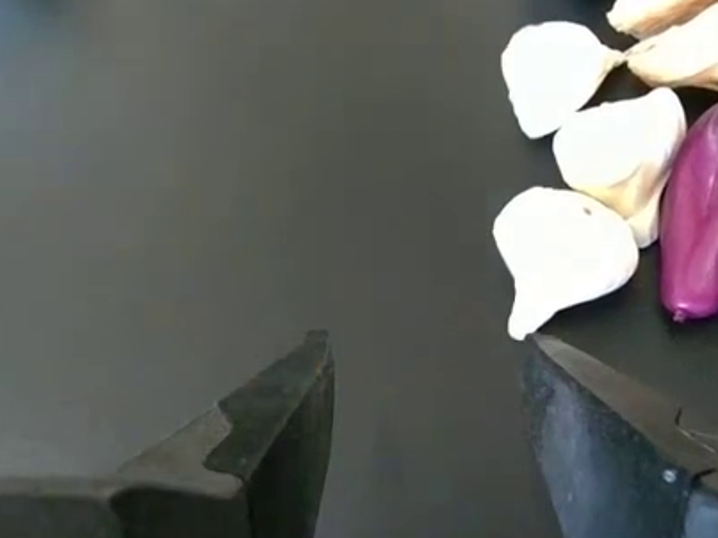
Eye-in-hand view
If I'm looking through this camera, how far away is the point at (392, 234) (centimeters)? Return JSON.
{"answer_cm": 18.8}
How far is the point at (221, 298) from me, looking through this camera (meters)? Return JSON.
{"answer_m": 0.205}
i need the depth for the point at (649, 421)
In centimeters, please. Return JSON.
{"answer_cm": 6.9}
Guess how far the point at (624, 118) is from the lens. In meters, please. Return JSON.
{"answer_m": 0.142}
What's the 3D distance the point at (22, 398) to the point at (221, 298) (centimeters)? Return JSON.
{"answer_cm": 8.9}
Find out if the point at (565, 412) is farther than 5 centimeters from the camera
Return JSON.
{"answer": true}
